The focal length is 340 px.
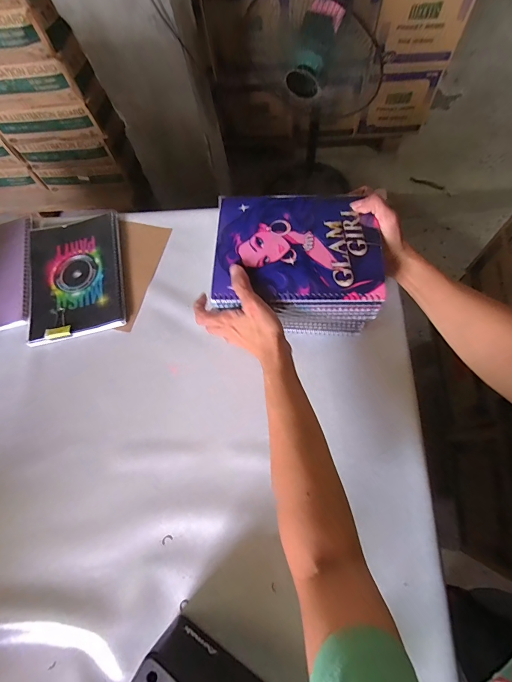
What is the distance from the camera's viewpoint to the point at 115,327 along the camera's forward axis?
1.714ft

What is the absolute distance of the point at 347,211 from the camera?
1.361 feet

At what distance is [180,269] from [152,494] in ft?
1.10

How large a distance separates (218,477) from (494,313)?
36.4 cm

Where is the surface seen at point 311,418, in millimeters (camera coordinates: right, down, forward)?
(58, 81, 352)

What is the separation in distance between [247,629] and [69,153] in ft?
5.10

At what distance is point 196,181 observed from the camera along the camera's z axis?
119.8cm

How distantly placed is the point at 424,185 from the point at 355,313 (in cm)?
142.8

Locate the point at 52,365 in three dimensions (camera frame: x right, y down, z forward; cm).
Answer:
(-30.7, 3.6, 50.8)

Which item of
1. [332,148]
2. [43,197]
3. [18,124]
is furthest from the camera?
[332,148]

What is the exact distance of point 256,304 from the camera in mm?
374

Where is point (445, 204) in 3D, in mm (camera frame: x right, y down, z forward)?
(828, -595, 1470)

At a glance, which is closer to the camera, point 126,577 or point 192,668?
point 192,668

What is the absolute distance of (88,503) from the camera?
44.7 centimetres

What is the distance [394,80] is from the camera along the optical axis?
1.27m

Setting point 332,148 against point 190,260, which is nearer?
point 190,260

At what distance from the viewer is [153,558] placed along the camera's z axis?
1.350ft

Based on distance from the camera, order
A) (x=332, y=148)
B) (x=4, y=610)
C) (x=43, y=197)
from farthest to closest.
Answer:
(x=332, y=148)
(x=43, y=197)
(x=4, y=610)

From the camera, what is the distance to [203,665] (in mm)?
332

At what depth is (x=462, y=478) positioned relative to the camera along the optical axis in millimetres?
970

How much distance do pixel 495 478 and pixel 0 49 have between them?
1.76m

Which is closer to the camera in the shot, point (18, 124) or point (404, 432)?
point (404, 432)

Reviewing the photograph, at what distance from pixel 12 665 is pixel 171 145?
4.026 ft
